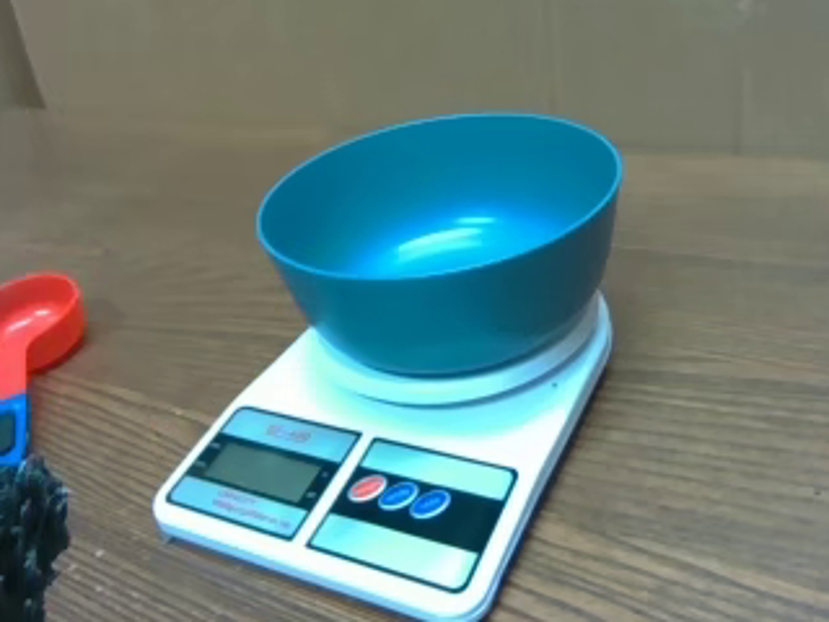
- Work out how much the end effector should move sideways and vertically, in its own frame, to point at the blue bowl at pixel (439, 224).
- 22 mm to the left / 133 mm down.
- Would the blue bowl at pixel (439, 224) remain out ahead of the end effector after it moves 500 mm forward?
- No.
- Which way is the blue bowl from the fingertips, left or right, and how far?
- 22 mm to the left.
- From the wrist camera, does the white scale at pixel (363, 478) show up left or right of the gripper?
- Left.
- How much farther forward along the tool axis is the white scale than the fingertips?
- ~192 mm.
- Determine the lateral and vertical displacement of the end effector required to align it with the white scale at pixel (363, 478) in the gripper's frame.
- 46 mm to the left / 172 mm down.
